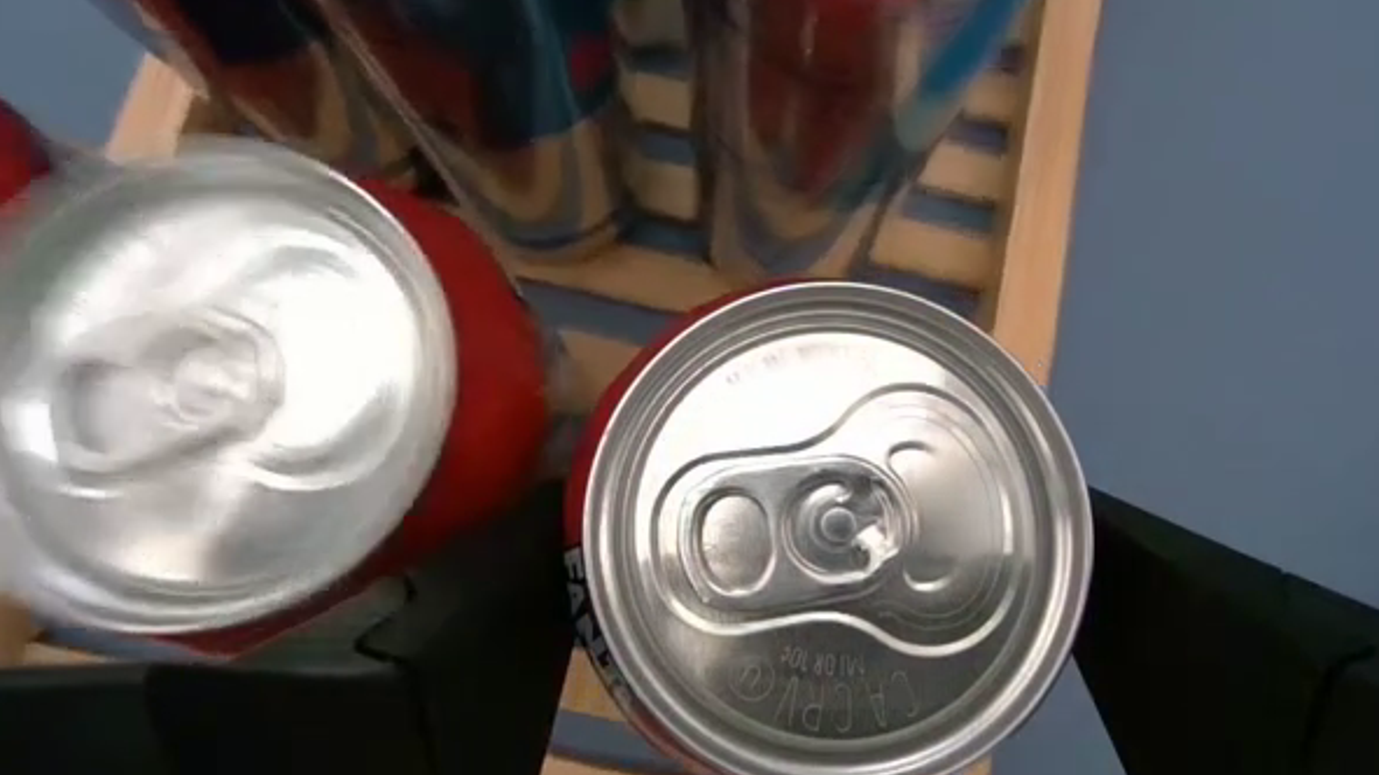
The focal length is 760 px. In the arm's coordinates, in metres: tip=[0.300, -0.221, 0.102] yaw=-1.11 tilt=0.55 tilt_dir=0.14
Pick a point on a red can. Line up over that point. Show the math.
Red can: at (836, 528)
Going straight down, the gripper lands at: (815, 515)
Offset right in the image ≈ -0.005 m (measured in the arm's xy plane; from this camera angle, the point appears right of the landing spot)
Offset up in the image ≈ -0.001 m
Image right, in the arm's axes = (cos(yaw), sin(yaw)) = (cos(-1.11), sin(-1.11)) = (0.445, -0.896)
Image up, in the arm's axes = (-sin(yaw), cos(yaw)) = (0.896, 0.445)
Move = offset right · image right + offset up · image up = -0.005 · (0.445, -0.896) + (-0.001) · (0.896, 0.445) = (-0.003, 0.004) m
Target = tip + move = (0.300, -0.221) + (-0.003, 0.004) = (0.297, -0.217) m
Distance to move = √((-0.003)² + 0.004²) = 0.005 m
Lined up to begin with (within 0.02 m)? 0.005 < 0.02, so yes
